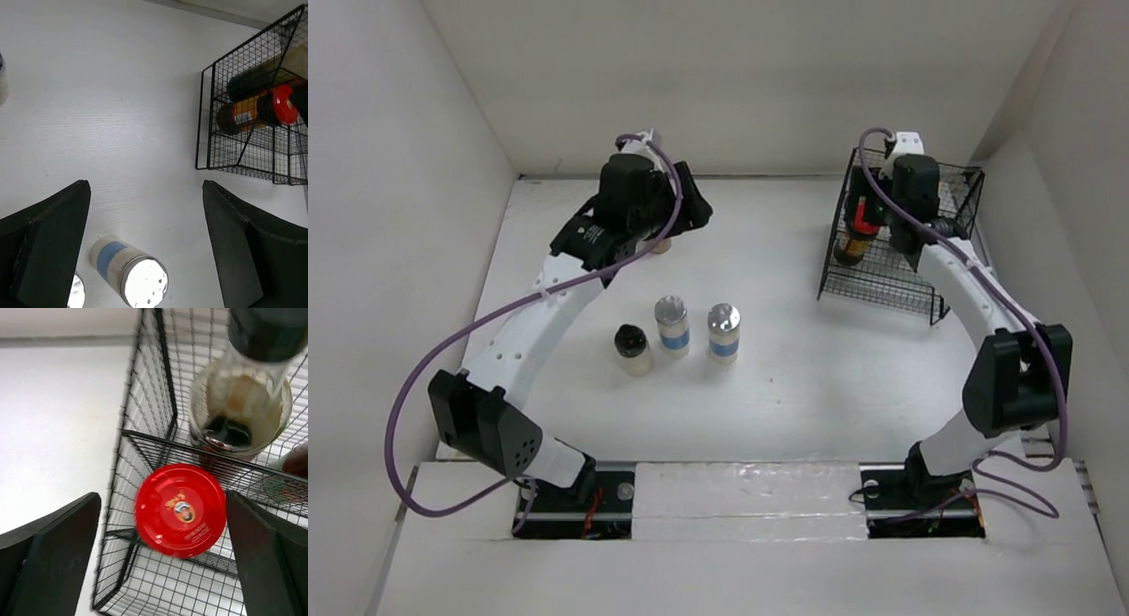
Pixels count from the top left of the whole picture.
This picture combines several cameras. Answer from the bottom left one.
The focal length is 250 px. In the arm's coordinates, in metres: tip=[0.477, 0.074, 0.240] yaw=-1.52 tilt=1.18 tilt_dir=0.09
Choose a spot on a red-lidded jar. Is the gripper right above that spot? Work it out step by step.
Red-lidded jar: at (180, 510)
Spot straight below the gripper: (168, 504)
Error right in the image ≈ 0.008 m
Error up in the image ≈ -0.004 m
Image right, in the arm's axes = (cos(yaw), sin(yaw)) = (cos(-1.52), sin(-1.52)) = (0.051, -0.999)
Image up, in the arm's axes = (-sin(yaw), cos(yaw)) = (0.999, 0.051)
Move = error right × image right + error up × image up = 0.008 × (0.051, -0.999) + (-0.004) × (0.999, 0.051) = (-0.004, -0.008) m
Goal = tip + move = (0.477, 0.074) + (-0.004, -0.008) = (0.473, 0.066) m
Length of the move = √((-0.004)² + (-0.008)²) = 0.009 m
Lined up (within 0.02 m)? 0.009 < 0.02, so yes
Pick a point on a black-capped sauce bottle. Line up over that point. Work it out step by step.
Black-capped sauce bottle: at (241, 404)
Spot straight below the gripper: (168, 504)
Error right in the image ≈ 0.046 m
Error up in the image ≈ 0.046 m
Image right, in the arm's axes = (cos(yaw), sin(yaw)) = (cos(-1.52), sin(-1.52)) = (0.051, -0.999)
Image up, in the arm's axes = (-sin(yaw), cos(yaw)) = (0.999, 0.051)
Move = error right × image right + error up × image up = 0.046 × (0.051, -0.999) + 0.046 × (0.999, 0.051) = (0.048, -0.044) m
Goal = tip + move = (0.477, 0.074) + (0.048, -0.044) = (0.525, 0.030) m
Length of the move = √(0.048² + (-0.044)²) = 0.065 m
Already lined up (within 0.02 m)? 0.065 ≥ 0.02, so no
